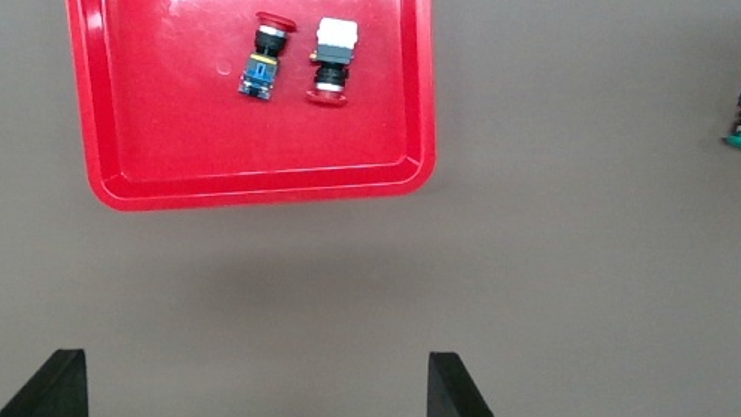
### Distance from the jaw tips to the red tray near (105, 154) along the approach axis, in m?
approximately 0.397 m

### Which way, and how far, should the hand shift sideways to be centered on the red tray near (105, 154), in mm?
left: 175 mm

